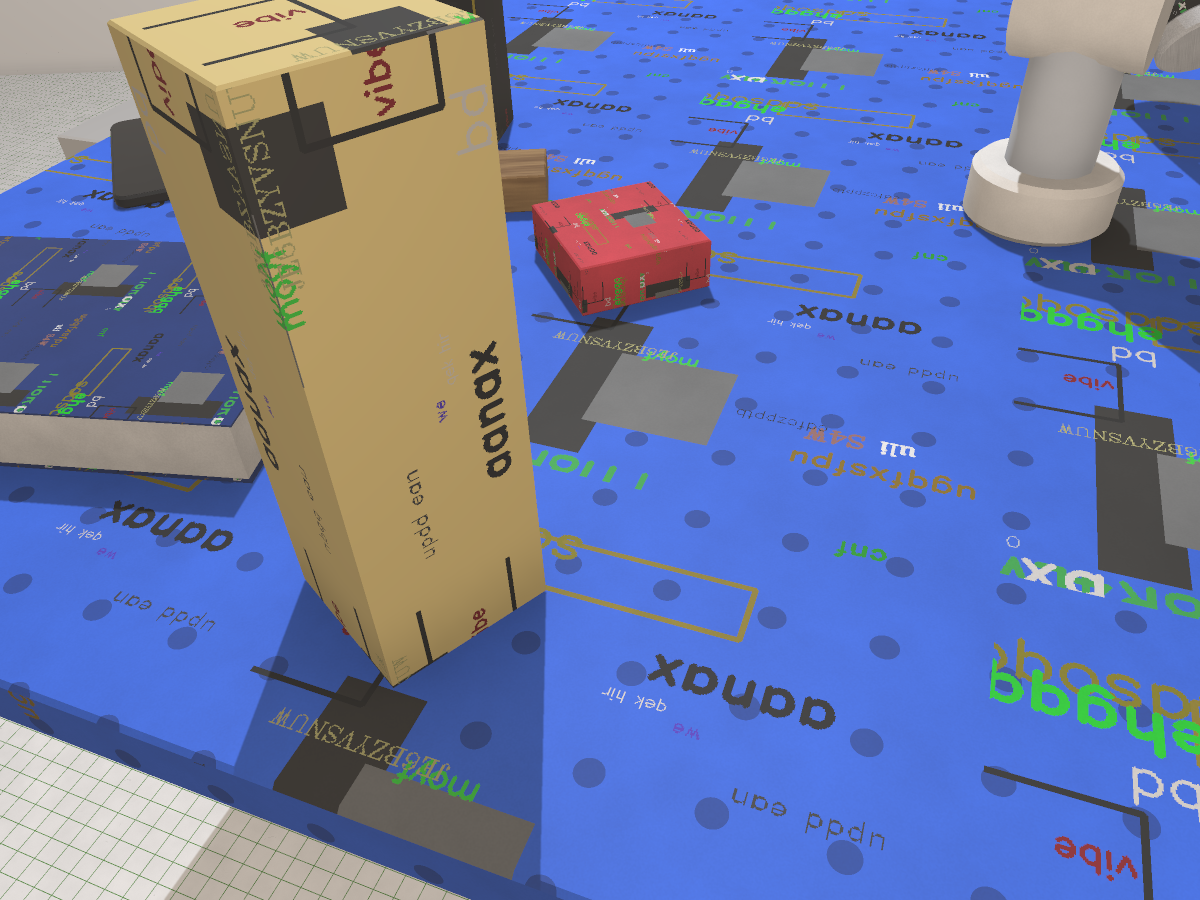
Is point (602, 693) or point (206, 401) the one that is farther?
point (206, 401)

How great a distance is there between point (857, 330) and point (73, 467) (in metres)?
0.38

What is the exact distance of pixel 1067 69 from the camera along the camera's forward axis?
497 millimetres

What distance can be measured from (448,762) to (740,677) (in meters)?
0.10

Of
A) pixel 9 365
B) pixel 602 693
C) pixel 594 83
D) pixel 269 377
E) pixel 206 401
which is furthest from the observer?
pixel 594 83

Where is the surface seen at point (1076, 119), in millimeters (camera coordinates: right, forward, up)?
(259, 510, 180)

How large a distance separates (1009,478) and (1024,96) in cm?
25.5

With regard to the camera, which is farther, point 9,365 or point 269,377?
point 9,365

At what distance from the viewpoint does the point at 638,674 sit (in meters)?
0.33

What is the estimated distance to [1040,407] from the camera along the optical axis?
0.43 m

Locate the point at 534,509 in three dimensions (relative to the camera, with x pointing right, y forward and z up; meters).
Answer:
(-0.023, 0.329, -0.021)

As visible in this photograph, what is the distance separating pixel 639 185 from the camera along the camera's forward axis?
559mm

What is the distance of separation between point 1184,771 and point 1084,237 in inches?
13.59

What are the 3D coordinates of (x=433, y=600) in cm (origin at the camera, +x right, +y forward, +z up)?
(-5.6, 31.7, -5.1)

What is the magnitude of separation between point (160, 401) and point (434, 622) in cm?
17.5

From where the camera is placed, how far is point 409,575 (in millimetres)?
303

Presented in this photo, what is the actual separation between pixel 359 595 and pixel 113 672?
10.8 cm

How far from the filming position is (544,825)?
287mm

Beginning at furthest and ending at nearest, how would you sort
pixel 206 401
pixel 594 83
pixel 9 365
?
pixel 594 83
pixel 9 365
pixel 206 401

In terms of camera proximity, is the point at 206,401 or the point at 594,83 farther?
the point at 594,83

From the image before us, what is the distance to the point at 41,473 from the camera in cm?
42.2

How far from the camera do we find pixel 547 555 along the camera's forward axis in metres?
0.37

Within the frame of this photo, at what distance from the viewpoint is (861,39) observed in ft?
2.75
